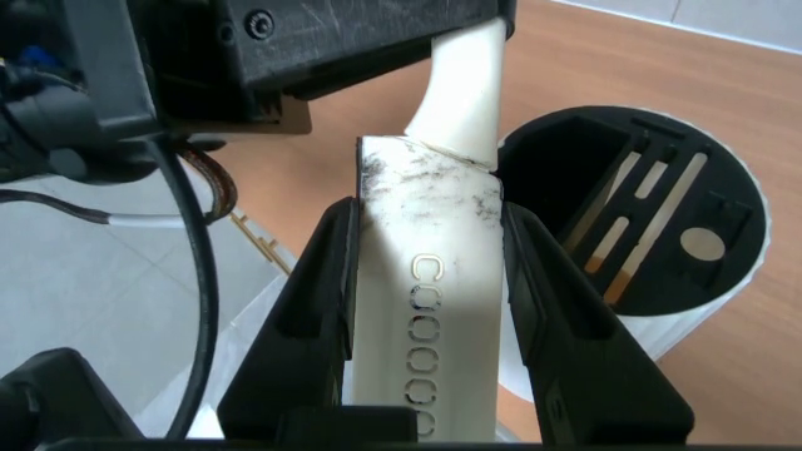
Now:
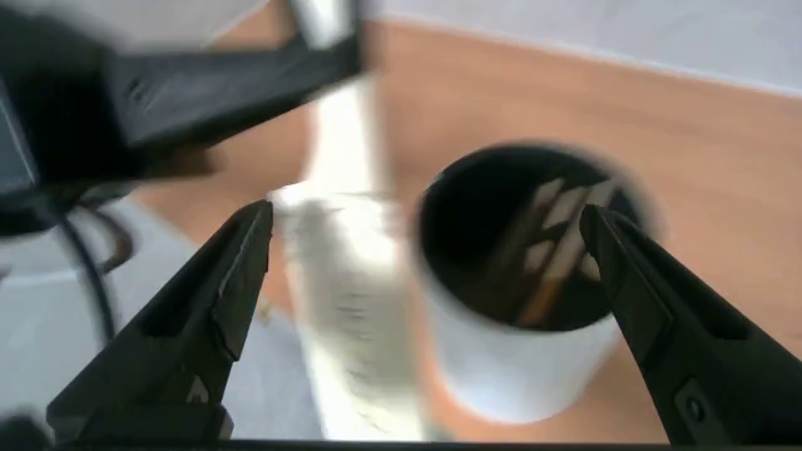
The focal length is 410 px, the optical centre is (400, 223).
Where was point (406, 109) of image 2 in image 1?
hidden
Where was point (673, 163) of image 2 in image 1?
[774, 142]
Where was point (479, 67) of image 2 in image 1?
[552, 22]
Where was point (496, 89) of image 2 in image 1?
[571, 48]
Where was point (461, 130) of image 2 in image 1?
[529, 90]
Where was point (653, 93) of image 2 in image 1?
[756, 62]
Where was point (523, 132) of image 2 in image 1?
[598, 96]
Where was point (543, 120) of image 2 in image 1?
[622, 85]
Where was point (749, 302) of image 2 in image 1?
out of view
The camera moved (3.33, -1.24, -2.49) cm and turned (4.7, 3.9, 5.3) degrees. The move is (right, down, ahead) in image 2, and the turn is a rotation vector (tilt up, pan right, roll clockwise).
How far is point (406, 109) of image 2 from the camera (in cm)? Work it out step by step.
Match in image 1: hidden, so can't triangulate
Depth ≈ 70.2 cm
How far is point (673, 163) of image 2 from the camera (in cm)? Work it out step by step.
Match in image 1: (774, 142)
Lens distortion: small
With the camera's turn undone = (774, 142) rotated by (-4.7, -3.9, -5.3) degrees = (714, 150)
Disparity in x = 714 - 673 = 41 px
Pixels from centre = 714 - 400 = 314 px
Depth = (focal length · move right - pixels from centre · move ahead) / disparity = (410 · 3.33 - 314 · (-2.49)) / 41 = (1365.3 - (-781.86)) / 41 = 2147.16 / 41 = 52.4 cm
